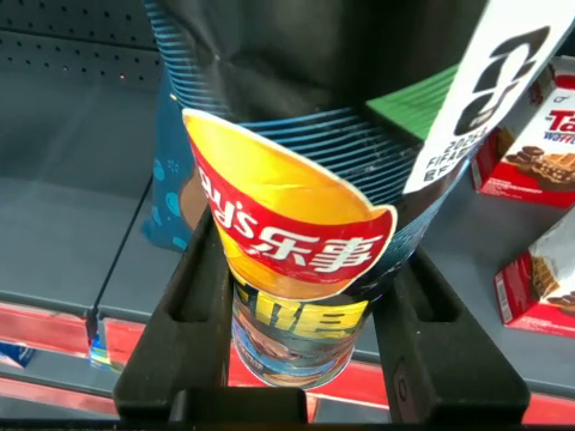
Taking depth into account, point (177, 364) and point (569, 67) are 15 inches apart.
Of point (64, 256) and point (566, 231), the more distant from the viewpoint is point (64, 256).
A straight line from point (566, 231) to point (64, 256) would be 15 inches long.
